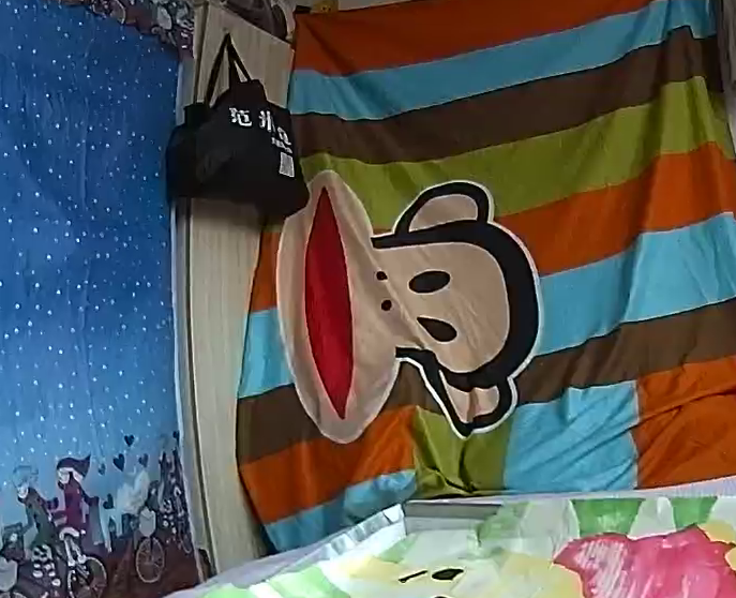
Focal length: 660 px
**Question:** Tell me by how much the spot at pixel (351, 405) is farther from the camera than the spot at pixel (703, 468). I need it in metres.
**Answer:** The spot at pixel (351, 405) is 0.36 meters farther back.

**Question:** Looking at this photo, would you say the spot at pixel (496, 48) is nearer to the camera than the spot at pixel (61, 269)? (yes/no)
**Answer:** no

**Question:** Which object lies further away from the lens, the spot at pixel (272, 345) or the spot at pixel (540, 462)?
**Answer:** It would be the spot at pixel (272, 345).

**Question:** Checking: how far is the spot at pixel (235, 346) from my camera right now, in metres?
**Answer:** 1.59 meters from the camera.

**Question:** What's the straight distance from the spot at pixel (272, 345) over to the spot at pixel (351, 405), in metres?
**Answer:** I'd say 0.28 meters.

